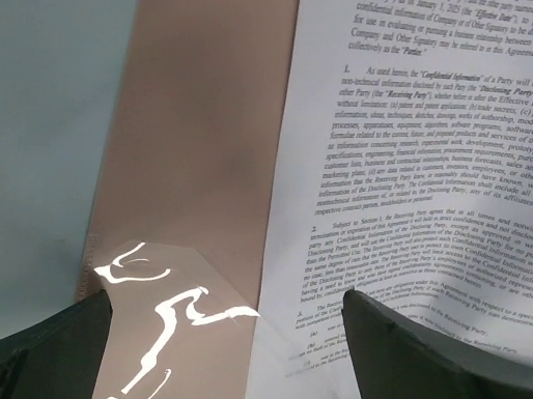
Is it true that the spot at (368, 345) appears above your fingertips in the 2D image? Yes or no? No.
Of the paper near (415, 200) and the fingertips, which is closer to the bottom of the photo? The fingertips.
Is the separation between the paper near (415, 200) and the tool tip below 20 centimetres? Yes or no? Yes.
